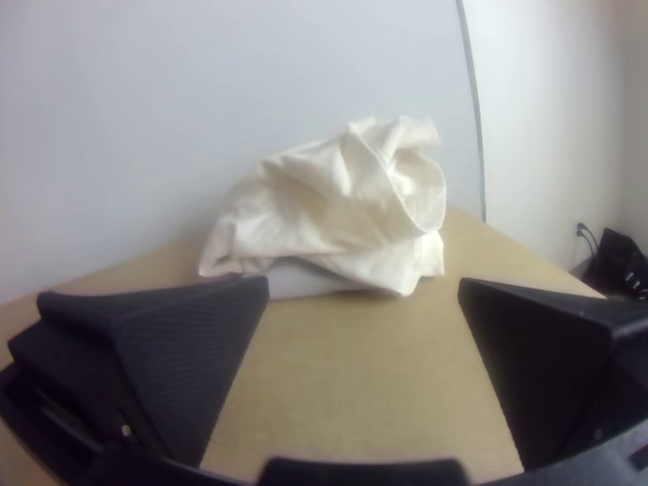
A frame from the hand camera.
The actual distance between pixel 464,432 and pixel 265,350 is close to 18.1 cm.
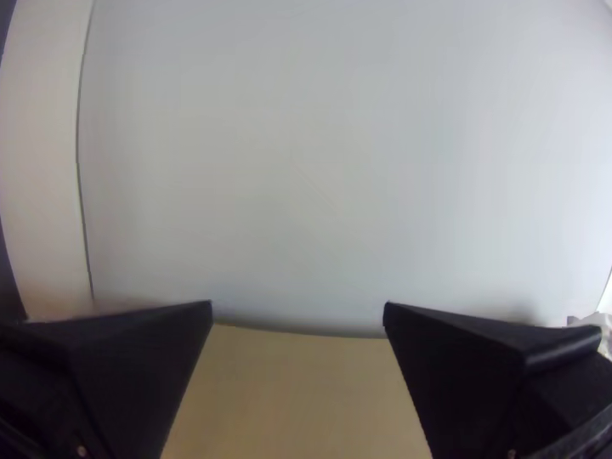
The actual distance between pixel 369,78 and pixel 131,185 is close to 57.6 cm.
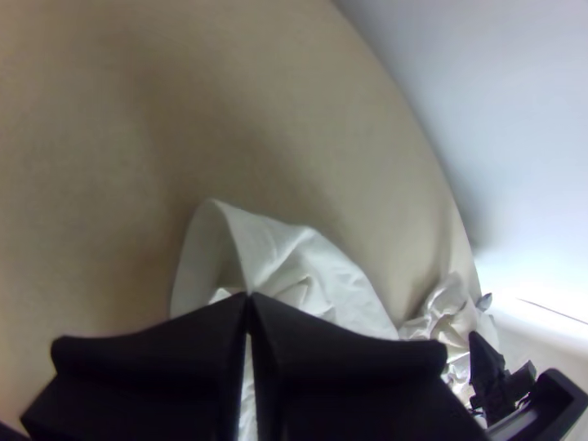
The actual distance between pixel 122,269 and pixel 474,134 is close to 48.3 cm.
